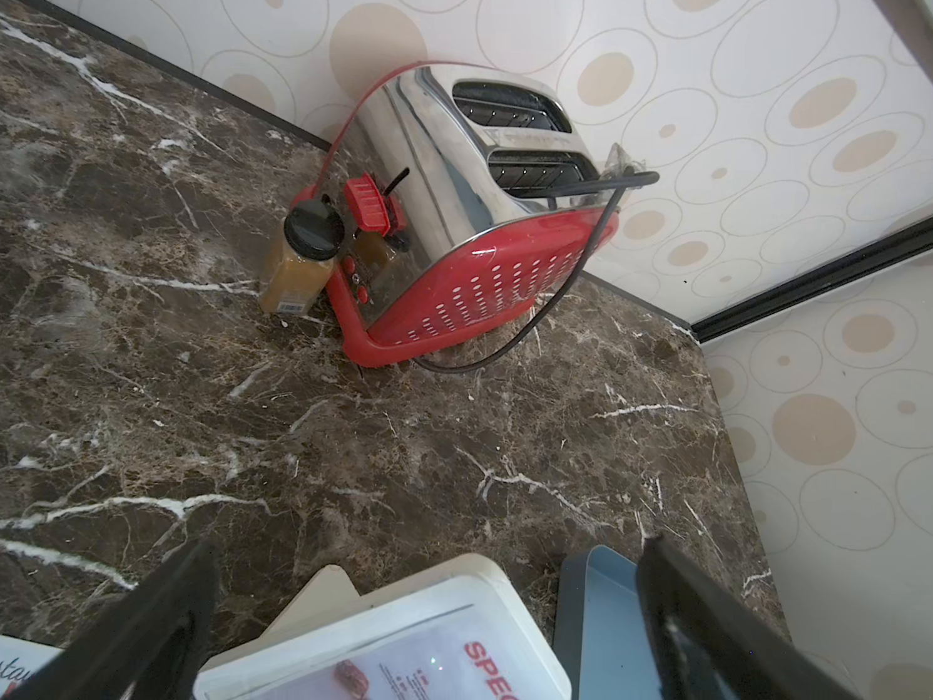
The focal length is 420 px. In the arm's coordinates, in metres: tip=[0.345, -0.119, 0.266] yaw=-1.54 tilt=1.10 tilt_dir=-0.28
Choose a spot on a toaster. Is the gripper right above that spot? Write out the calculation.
Toaster: at (457, 140)
Where the gripper would land: (230, 584)
Gap right in the image ≈ 0.064 m
Gap up in the image ≈ 0.250 m
Image right, in the arm's axes = (cos(yaw), sin(yaw)) = (cos(-1.54), sin(-1.54)) = (0.031, -1.000)
Image up, in the arm's axes = (-sin(yaw), cos(yaw)) = (1.000, 0.031)
Move = gap right × image right + gap up × image up = 0.064 × (0.031, -1.000) + 0.250 × (1.000, 0.031) = (0.252, -0.056) m
Target = tip + move = (0.345, -0.119) + (0.252, -0.056) = (0.597, -0.175) m
Distance to move = √(0.252² + (-0.056)²) = 0.258 m
Lined up (within 0.02 m)? 0.258 ≥ 0.02, so no
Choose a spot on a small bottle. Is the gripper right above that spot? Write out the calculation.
Small bottle: at (299, 263)
Where the gripper would land: (230, 584)
Gap right in the image ≈ -0.009 m, after correcting for the viewing angle (in raw pixels, the point is right of the landing spot)
Gap up in the image ≈ 0.191 m
Image right, in the arm's axes = (cos(yaw), sin(yaw)) = (cos(-1.54), sin(-1.54)) = (0.031, -1.000)
Image up, in the arm's axes = (-sin(yaw), cos(yaw)) = (1.000, 0.031)
Move = gap right × image right + gap up × image up = -0.009 × (0.031, -1.000) + 0.191 × (1.000, 0.031) = (0.191, 0.015) m
Target = tip + move = (0.345, -0.119) + (0.191, 0.015) = (0.536, -0.104) m
Distance to move = √(0.191² + 0.015²) = 0.192 m
Lined up (within 0.02 m)? 0.192 ≥ 0.02, so no
